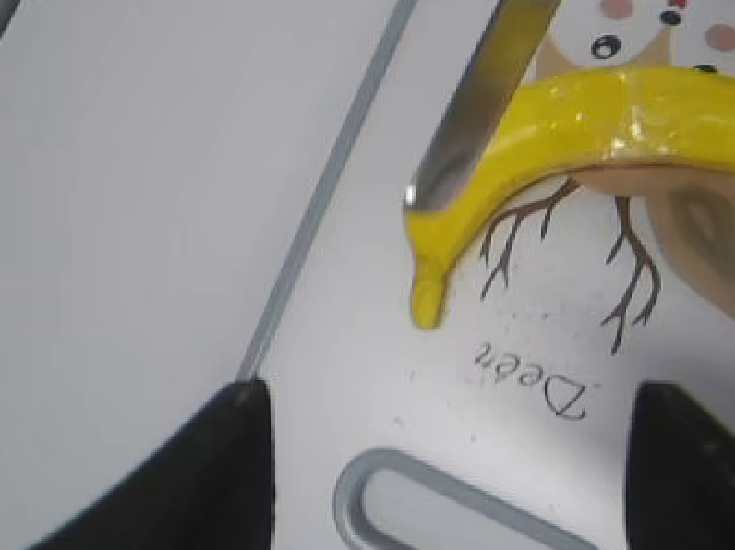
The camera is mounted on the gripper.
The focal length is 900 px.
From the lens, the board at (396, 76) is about 37.7 centimeters away.
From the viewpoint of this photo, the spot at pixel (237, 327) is 38.7 centimeters away.
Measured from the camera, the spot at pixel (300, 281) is 37.6 centimeters away.
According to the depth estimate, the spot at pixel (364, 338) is 36.4 centimeters from the camera.
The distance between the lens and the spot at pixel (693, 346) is 32.5 centimeters.
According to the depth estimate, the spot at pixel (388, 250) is 36.6 centimeters from the camera.
